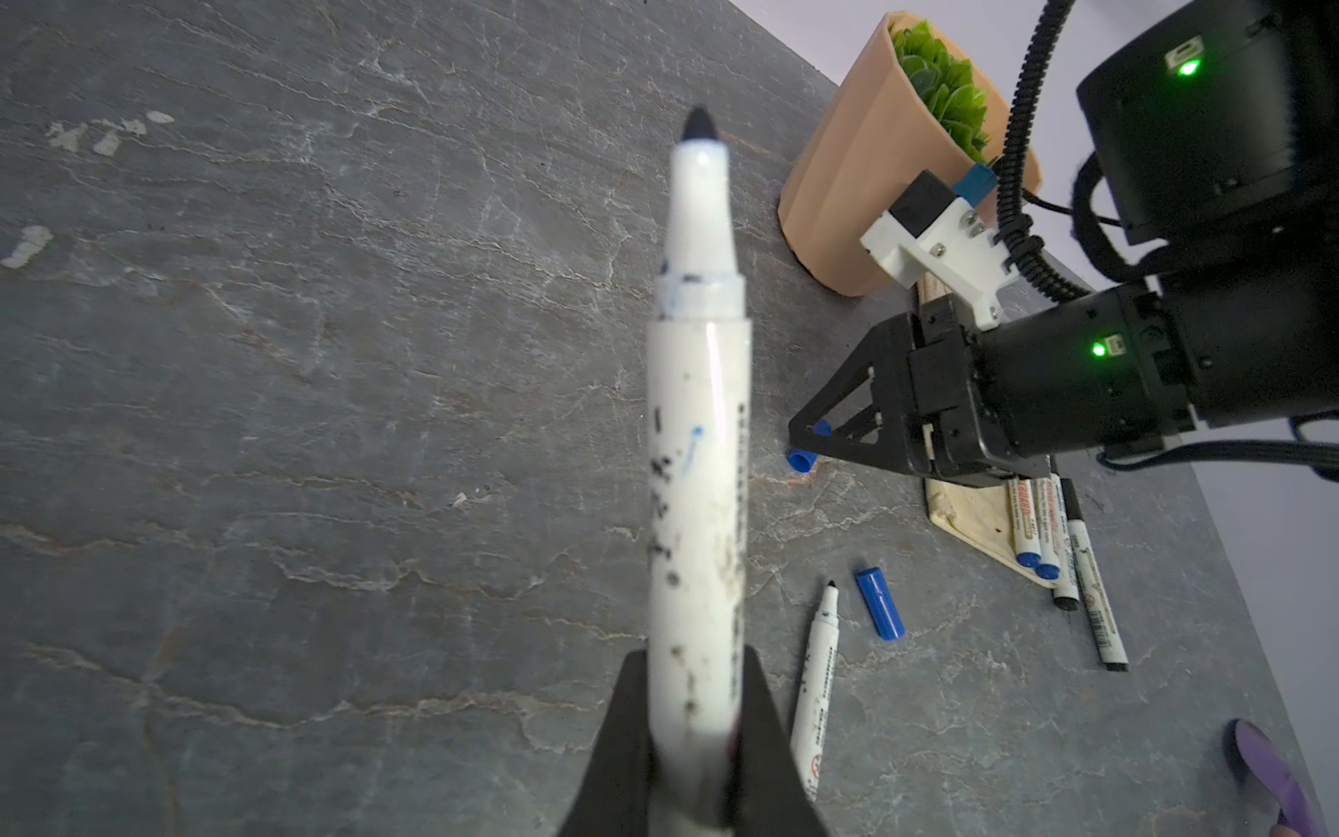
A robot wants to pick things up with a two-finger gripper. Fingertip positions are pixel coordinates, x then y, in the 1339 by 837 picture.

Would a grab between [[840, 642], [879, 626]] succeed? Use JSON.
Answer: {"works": false, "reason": "finger_hits_object"}

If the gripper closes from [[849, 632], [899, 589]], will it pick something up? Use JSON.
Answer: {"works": true}

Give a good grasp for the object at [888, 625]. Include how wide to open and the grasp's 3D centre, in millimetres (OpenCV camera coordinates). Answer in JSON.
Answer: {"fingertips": [[848, 529], [900, 688]], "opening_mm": 81, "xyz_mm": [109, 102, 265]}

